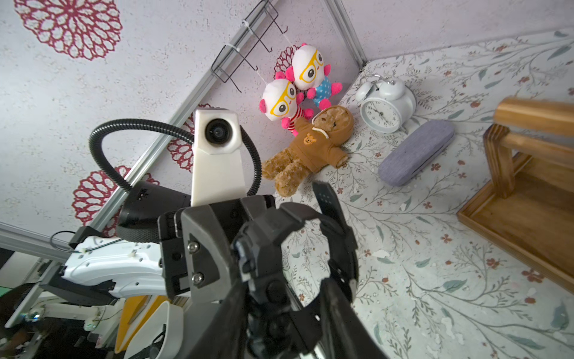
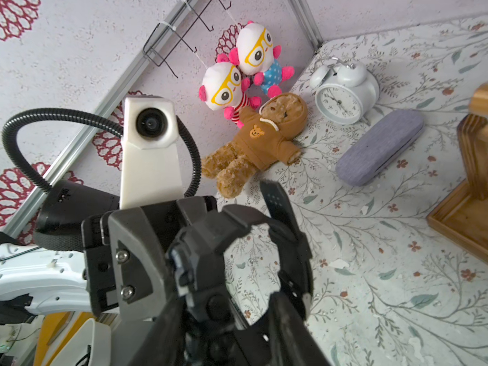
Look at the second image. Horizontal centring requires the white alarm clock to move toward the left.
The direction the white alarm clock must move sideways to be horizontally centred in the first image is left.
